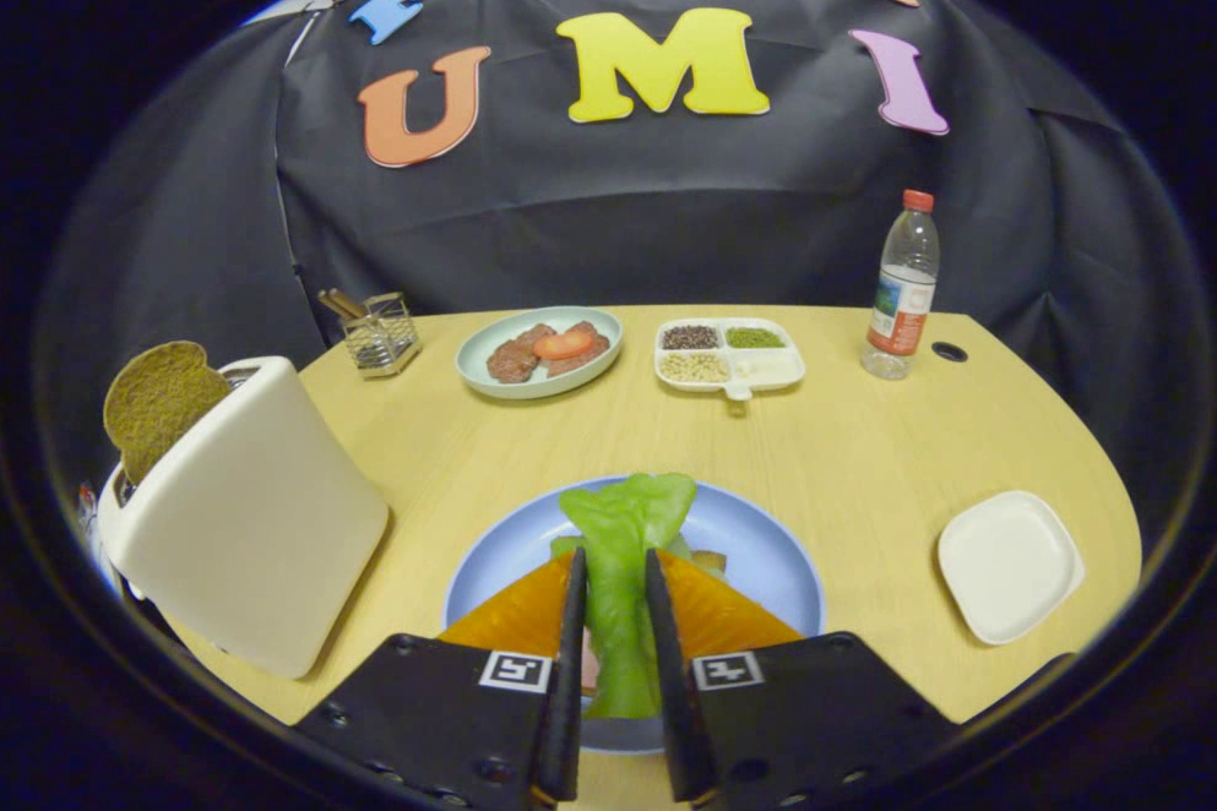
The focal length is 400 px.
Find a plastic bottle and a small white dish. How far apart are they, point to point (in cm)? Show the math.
Plastic bottle: pixel (909, 257), depth ≈ 29.5 cm
Small white dish: pixel (561, 315), depth ≈ 54.6 cm
Offset across the image ≈ 37.2 cm
Depth offset = 54.6 - 29.5 = 25.1 cm
Distance = √(offset across the image² + depth offset²) = √(37.2² + 25.1²) = 44.9 cm
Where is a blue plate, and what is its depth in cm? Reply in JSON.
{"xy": [731, 527], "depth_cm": 21.7}
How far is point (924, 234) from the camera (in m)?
0.275
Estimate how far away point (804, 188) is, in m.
0.567
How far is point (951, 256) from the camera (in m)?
0.567
